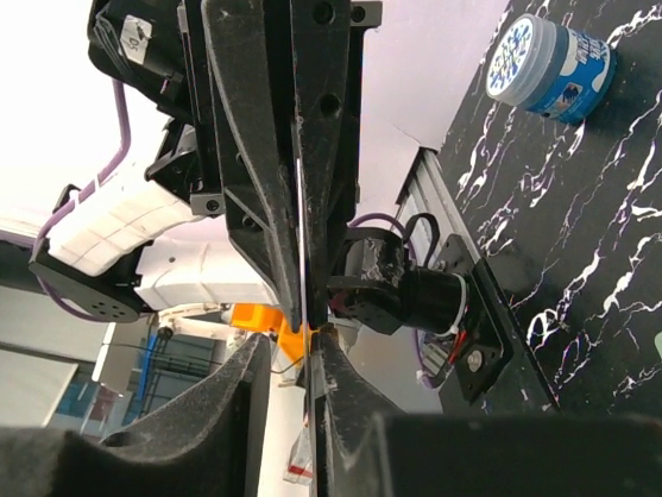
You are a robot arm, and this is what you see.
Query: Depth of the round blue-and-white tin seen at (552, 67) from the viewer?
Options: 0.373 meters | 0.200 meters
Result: 0.373 meters
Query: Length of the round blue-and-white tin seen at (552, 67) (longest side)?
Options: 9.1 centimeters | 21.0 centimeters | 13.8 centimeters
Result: 9.1 centimeters
